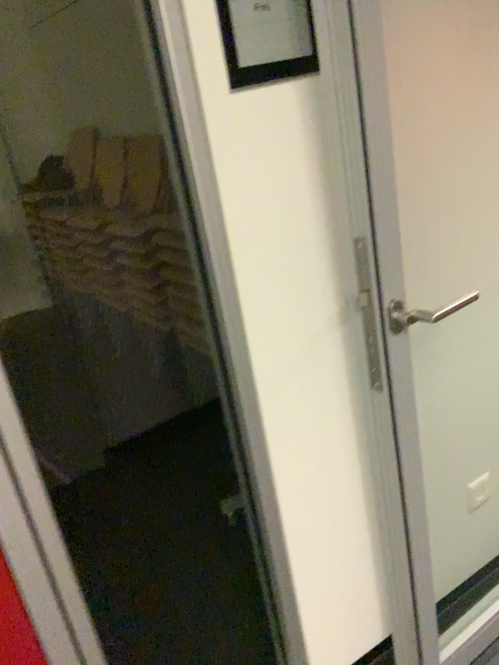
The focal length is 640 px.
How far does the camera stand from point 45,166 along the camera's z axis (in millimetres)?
2517

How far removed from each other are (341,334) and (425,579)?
0.68 metres

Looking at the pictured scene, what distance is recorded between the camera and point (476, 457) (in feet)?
5.87

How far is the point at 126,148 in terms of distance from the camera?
2686 mm

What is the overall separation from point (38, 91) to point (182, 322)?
124 cm

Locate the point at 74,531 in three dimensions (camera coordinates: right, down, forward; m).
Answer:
(-0.67, 0.76, 2.47)

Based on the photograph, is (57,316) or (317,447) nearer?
(317,447)

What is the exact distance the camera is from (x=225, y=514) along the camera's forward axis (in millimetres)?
2448

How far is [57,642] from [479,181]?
1.35 metres

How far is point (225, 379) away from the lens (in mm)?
1280

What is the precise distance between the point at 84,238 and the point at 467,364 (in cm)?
169

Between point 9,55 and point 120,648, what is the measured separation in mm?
2060

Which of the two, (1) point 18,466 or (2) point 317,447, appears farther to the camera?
(2) point 317,447

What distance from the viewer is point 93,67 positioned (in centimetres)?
255

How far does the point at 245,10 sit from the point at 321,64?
158mm

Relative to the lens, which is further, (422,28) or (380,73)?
(422,28)

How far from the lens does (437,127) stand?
1.42 m

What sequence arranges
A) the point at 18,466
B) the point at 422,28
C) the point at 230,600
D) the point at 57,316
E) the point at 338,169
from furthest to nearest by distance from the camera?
the point at 57,316 > the point at 230,600 > the point at 422,28 > the point at 338,169 > the point at 18,466

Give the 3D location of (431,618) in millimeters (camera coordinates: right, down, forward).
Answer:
(466, 732, 1640)

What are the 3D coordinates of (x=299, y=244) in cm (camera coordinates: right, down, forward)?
(10, -18, 129)

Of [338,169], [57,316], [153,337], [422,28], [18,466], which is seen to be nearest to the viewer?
[18,466]

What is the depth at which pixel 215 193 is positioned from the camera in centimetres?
115

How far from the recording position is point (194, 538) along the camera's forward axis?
2.35 metres
